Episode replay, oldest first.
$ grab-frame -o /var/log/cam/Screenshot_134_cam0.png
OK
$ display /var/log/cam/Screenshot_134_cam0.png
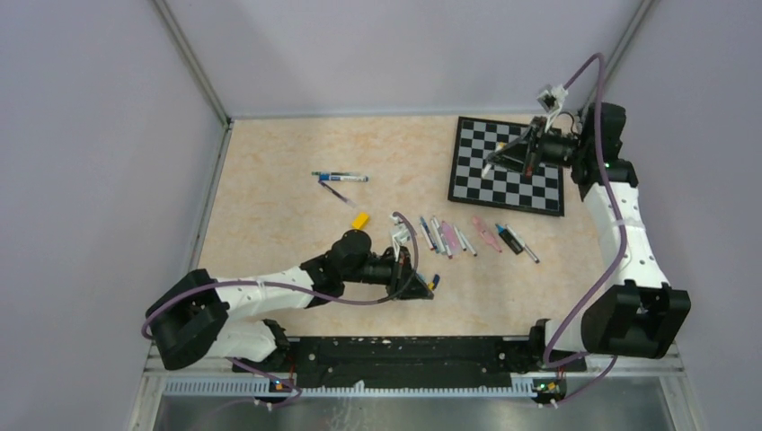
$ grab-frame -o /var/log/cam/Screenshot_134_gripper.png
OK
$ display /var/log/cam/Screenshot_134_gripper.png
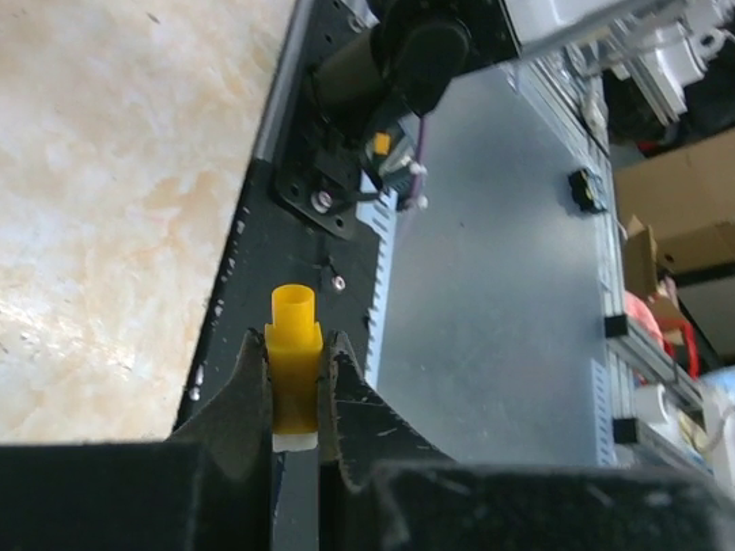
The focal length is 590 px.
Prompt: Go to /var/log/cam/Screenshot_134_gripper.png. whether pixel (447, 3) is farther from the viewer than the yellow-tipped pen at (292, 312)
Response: Yes

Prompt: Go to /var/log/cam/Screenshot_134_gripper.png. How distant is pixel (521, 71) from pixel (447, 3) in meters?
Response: 0.460 m

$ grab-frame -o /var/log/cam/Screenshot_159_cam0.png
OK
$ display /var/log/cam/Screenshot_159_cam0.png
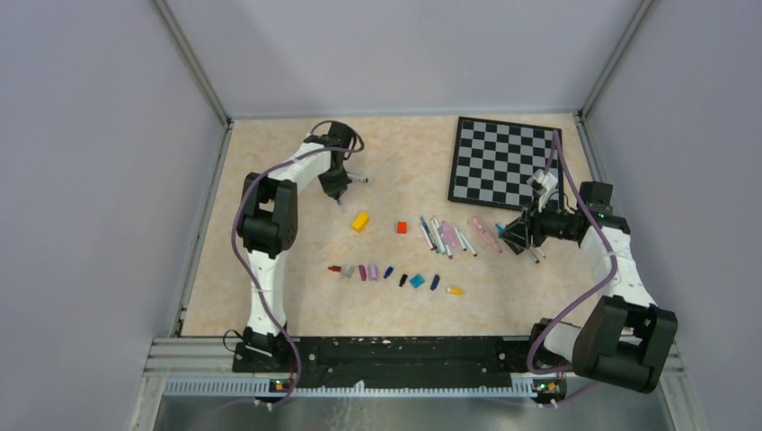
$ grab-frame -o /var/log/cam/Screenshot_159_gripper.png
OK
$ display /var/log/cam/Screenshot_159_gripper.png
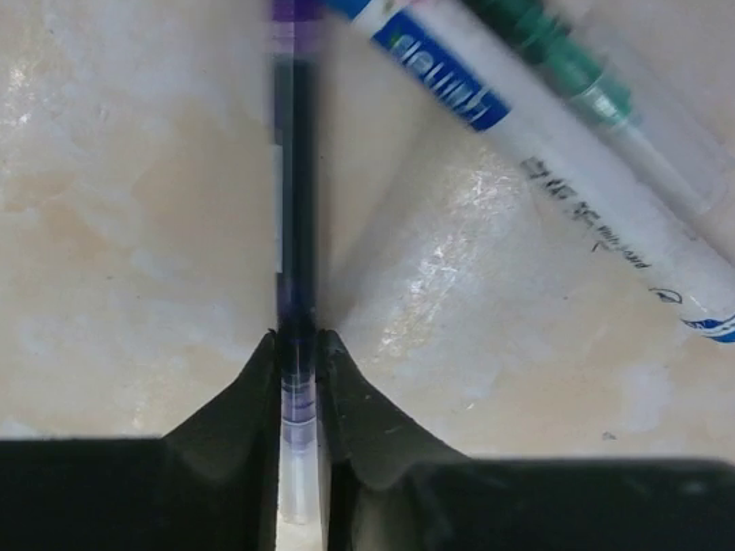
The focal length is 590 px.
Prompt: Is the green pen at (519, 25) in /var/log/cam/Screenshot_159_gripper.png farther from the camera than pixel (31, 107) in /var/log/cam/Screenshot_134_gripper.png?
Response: No

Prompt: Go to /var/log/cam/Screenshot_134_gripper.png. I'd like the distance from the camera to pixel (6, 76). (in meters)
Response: 0.244 m

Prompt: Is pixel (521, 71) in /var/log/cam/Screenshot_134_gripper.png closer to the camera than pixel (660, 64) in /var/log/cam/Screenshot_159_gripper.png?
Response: No

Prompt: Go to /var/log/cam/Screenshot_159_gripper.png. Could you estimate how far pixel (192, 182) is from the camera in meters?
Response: 0.129 m

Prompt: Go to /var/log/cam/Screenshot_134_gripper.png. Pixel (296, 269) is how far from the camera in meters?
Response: 0.354 m

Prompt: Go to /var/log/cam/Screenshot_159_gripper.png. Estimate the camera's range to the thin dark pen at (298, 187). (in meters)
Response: 0.130 m

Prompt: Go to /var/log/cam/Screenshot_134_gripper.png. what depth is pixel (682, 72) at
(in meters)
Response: 1.245 m

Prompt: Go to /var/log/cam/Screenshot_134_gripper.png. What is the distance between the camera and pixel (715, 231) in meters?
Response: 3.521 m

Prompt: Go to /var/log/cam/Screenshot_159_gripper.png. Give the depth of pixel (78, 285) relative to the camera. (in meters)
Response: 0.140 m

